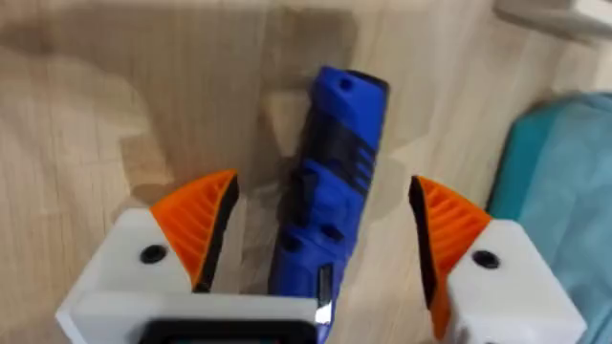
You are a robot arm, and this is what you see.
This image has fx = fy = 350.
Q: Let me know the depth of the spot at (437, 70). Give it in m. A rough figure will do. Answer in JSON.
A: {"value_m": 0.22}
Q: Which one's nearer, the spot at (474, 158) or the spot at (395, 46)? Answer in JSON.
A: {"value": "spot at (395, 46)"}
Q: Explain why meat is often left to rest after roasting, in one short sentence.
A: Resting helps the meat keep more of its juices when it is cut.
Q: Work out how far the spot at (330, 191) is from the camera's viewpoint. Give it in m. A rough figure will do. Answer in JSON.
A: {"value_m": 0.18}
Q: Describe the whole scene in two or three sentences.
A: A gripper with white fingers and orange ridged pads is open above a pale wood-grain surface. A long blue and black object that looks like a handheld tool lies between the fingers. A teal item is partly visible at the right edge, and a light grey object is at the top right.
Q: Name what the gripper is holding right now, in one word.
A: Nothing
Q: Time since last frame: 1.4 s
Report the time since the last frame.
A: 1.4 seconds
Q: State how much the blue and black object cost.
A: I can't tell its price from the photo.
